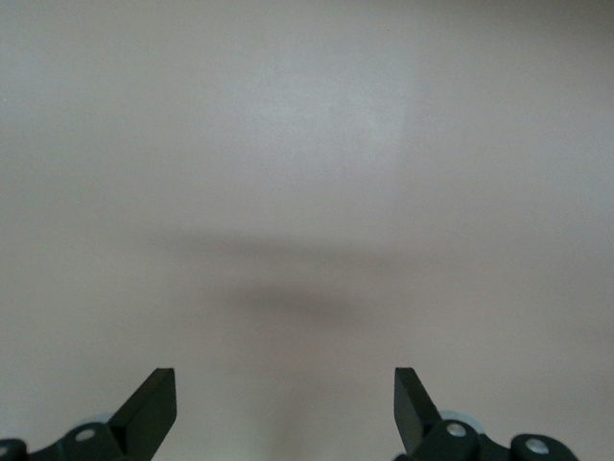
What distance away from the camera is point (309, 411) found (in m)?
0.590

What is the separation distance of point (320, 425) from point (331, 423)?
1.8 centimetres

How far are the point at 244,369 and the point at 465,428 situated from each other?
0.517m

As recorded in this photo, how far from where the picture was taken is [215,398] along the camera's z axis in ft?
1.920

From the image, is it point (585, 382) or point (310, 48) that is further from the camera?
point (585, 382)

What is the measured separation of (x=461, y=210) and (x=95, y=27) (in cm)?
54.3

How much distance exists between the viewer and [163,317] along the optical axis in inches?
21.93

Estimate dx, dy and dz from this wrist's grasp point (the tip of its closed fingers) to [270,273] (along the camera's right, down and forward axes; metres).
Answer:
(-0.048, -0.006, 0.378)

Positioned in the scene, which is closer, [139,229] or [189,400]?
[139,229]

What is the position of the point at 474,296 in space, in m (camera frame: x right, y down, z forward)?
(0.243, 0.091, 0.547)

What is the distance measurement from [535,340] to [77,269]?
0.695m

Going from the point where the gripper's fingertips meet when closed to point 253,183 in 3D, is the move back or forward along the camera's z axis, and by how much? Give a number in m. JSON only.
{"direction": "forward", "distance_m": 0.350}

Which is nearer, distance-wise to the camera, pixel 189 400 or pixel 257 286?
pixel 257 286

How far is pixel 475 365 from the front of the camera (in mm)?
570

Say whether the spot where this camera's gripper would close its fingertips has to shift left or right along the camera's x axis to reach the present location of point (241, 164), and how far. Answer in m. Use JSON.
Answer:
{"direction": "left", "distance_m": 0.084}

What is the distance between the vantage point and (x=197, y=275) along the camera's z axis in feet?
1.782

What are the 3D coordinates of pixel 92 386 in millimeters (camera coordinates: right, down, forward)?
(-343, 240, 582)

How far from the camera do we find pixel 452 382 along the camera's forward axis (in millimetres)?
576

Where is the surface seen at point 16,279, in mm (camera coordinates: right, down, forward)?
(-434, 67, 546)

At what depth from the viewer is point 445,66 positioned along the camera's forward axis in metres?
0.479

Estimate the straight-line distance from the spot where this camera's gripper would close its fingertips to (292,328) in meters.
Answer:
0.404

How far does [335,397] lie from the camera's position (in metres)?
0.584

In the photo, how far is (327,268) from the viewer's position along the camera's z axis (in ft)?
1.771

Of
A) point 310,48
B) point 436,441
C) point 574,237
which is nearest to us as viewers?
point 436,441

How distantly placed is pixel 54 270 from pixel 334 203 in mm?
422

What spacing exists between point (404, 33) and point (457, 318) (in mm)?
404

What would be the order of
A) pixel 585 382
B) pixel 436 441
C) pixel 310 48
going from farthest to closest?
pixel 585 382, pixel 310 48, pixel 436 441
